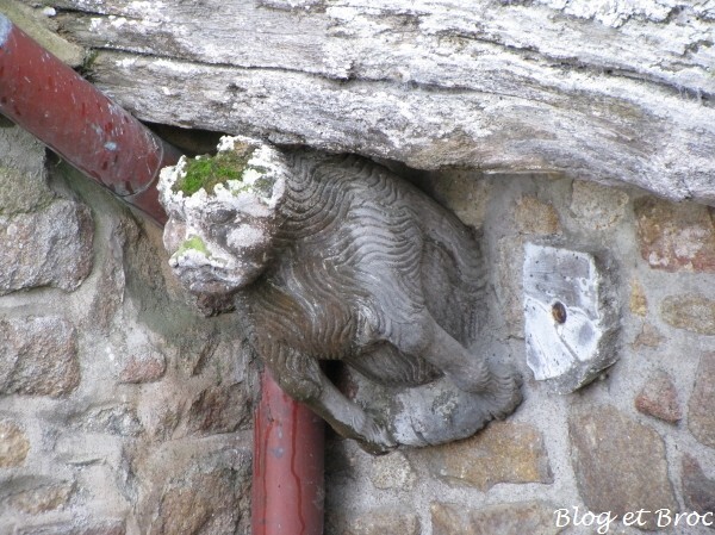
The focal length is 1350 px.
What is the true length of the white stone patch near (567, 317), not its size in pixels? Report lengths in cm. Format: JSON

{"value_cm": 16.4}

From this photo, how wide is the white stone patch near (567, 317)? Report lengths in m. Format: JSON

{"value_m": 0.105}

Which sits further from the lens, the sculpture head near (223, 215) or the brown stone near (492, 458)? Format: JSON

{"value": "brown stone"}

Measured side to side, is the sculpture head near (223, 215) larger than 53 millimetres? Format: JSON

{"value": true}

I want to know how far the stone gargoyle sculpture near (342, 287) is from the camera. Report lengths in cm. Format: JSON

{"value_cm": 152.4}

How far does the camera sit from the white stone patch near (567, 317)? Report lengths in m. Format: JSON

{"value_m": 1.556}

